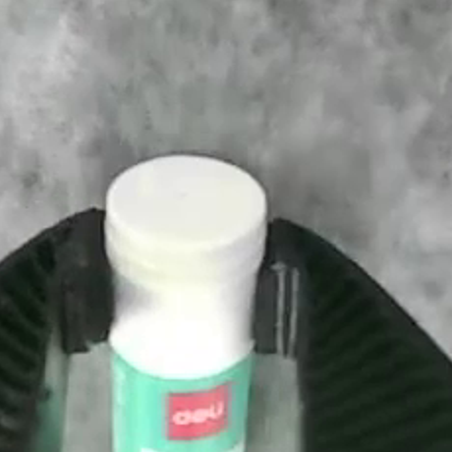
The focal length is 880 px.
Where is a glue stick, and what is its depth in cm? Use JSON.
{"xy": [187, 215], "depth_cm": 11.2}
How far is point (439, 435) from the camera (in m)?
0.09
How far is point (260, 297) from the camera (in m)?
0.12
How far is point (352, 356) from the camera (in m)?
0.10
